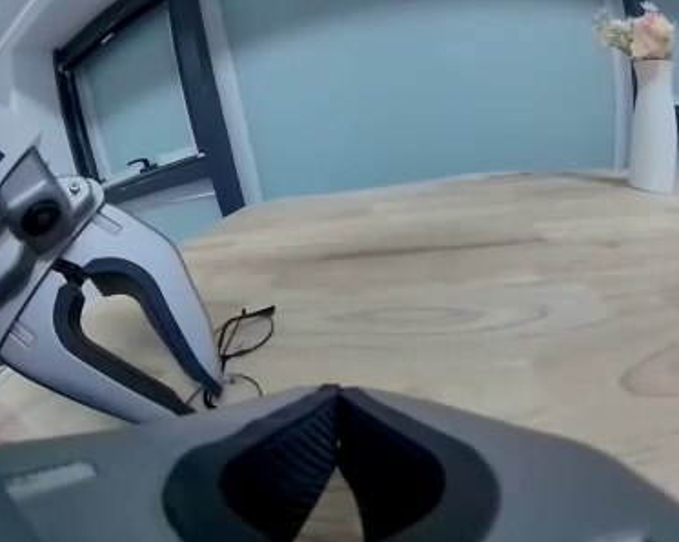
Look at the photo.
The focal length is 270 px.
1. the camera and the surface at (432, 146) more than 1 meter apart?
No
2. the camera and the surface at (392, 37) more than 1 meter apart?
No
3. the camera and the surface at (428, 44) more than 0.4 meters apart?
Yes
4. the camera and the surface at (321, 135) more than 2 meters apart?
No
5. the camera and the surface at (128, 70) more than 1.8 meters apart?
No
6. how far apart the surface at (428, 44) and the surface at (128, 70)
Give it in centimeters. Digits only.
107.5
